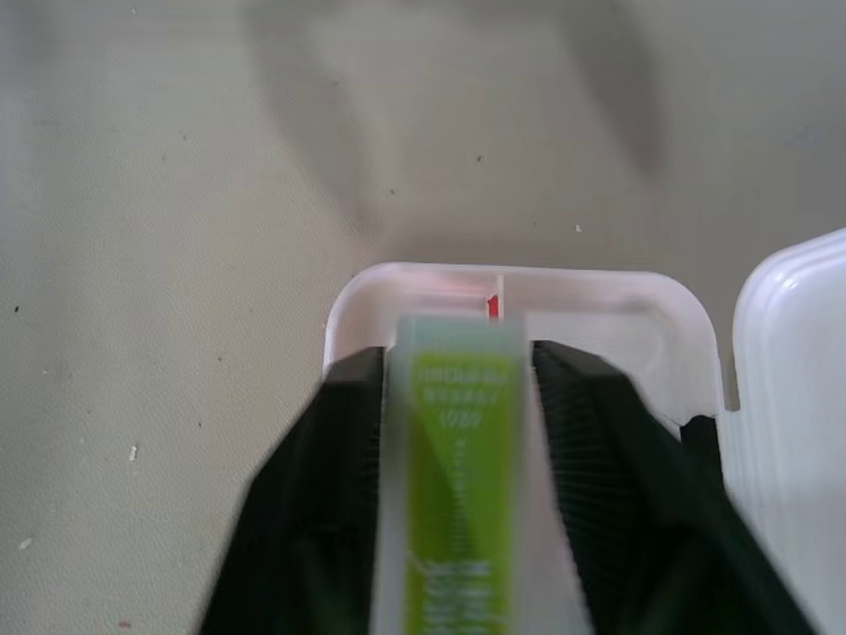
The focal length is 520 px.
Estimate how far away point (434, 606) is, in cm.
8.3
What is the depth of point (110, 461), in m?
0.115
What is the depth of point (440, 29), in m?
0.141
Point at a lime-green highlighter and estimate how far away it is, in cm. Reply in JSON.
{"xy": [456, 504], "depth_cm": 8.4}
